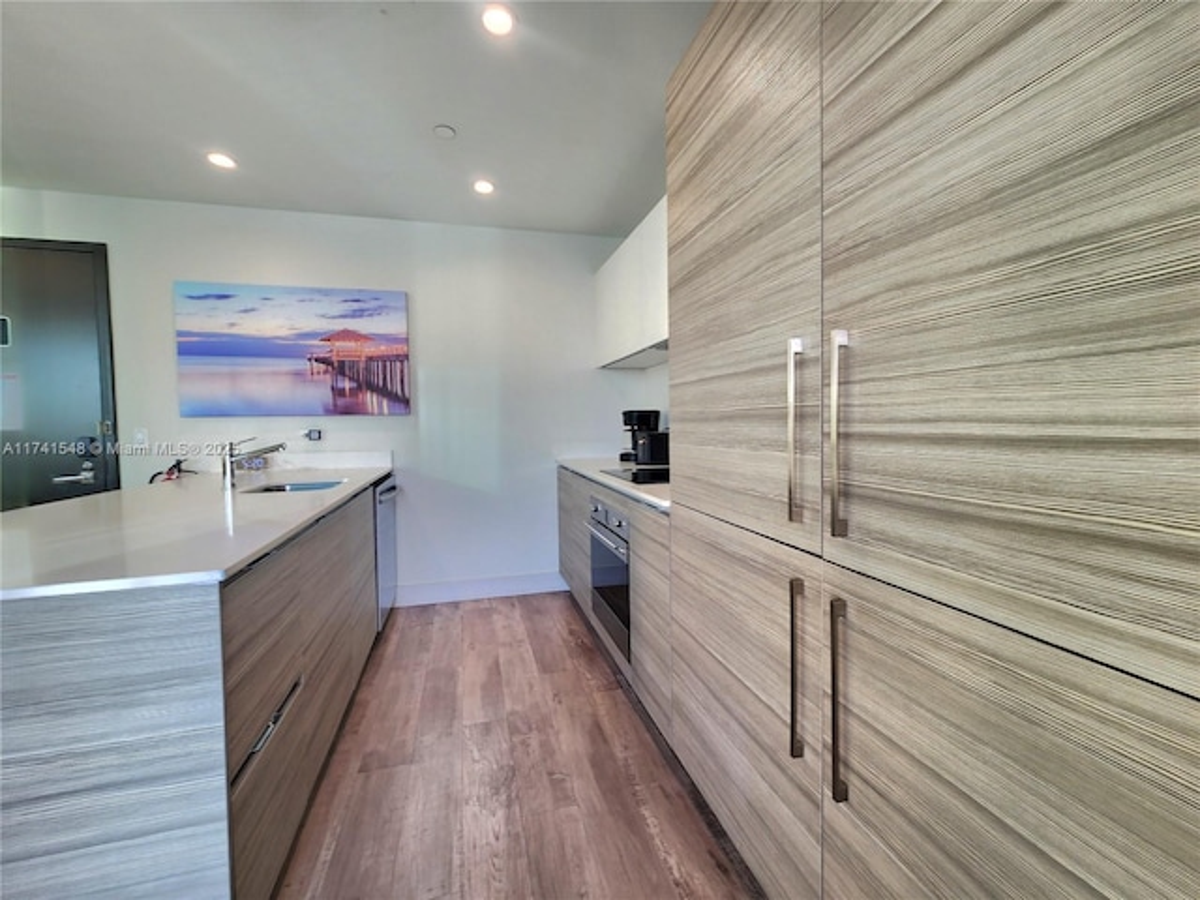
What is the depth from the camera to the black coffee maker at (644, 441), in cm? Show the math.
Edges: (644, 409), (644, 466)
Actual size across the line of sight ≈ 29.8 cm
Apparent size = 466 − 409 = 57 px
Focal length ≈ 470 px
Depth = focal length × actual size ÷ apparent size = 470 × 29.8 ÷ 57 = 245.7 cm
